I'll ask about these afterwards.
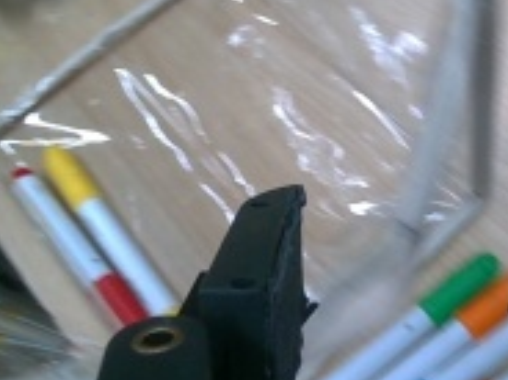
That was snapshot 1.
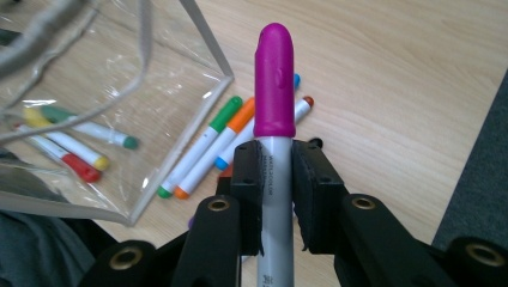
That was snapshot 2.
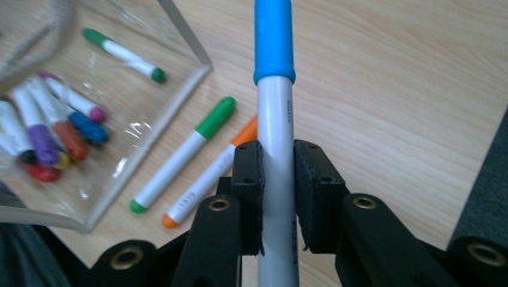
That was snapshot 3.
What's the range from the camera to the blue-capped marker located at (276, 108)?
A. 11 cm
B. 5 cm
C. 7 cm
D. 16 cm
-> A
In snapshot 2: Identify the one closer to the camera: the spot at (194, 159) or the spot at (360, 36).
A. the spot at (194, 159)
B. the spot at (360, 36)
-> A
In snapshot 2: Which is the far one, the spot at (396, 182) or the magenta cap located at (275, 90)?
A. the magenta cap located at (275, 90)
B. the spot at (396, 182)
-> B
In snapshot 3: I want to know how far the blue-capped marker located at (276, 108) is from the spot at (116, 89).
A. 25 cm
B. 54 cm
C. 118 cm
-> A
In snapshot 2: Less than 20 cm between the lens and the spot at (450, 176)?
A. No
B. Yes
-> A
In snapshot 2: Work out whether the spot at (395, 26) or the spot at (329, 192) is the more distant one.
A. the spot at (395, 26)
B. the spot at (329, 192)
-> A
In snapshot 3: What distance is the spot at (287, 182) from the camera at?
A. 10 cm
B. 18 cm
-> A
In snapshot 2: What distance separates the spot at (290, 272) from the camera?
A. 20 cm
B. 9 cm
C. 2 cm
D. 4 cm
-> B
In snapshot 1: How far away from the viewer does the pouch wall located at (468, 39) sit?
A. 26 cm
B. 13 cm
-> B
